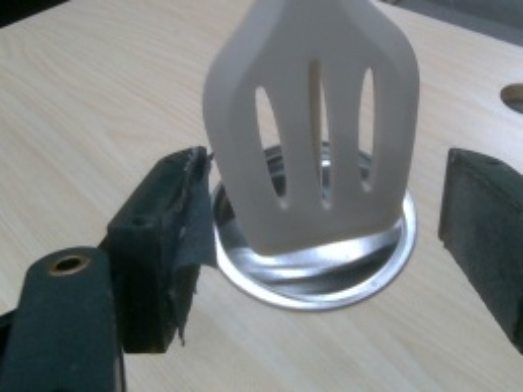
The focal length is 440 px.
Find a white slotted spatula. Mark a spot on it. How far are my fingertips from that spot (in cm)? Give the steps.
Where the fingertips would meet: pixel (319, 182), depth ≈ 11.2 cm
White slotted spatula: pixel (313, 35), depth ≈ 13.8 cm
Ahead = object depth - fingertip depth = 13.8 - 11.2 = 2.6 cm
Right of the fingertips ≈ 0.0 cm
Down from the fingertips ≈ -4.4 cm
Distance = √(ahead² + right² + down²) = √(2.6² + 0.0² + (-4.4)²) = 5.1 cm
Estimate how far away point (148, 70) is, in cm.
46.2
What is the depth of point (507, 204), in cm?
7.8
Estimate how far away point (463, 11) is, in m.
1.802
